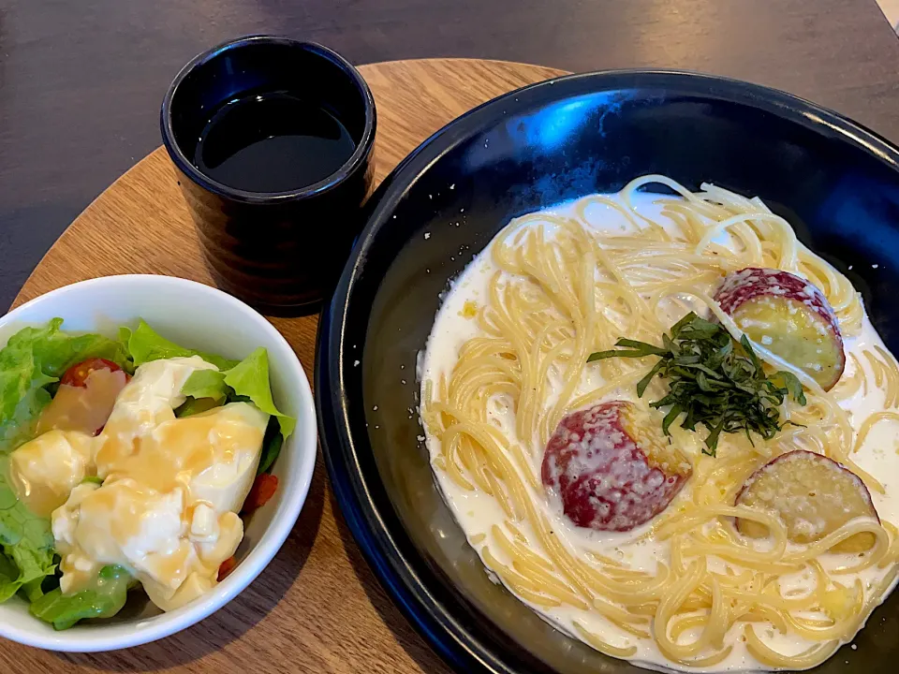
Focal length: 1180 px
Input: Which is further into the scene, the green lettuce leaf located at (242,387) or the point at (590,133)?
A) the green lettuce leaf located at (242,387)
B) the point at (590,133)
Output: B)
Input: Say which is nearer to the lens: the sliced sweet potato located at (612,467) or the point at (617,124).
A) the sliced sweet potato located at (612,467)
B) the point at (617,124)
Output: A)
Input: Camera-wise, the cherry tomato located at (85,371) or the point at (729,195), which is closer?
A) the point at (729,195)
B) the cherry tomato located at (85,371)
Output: B)
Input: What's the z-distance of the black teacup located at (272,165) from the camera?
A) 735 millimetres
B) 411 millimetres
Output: B)
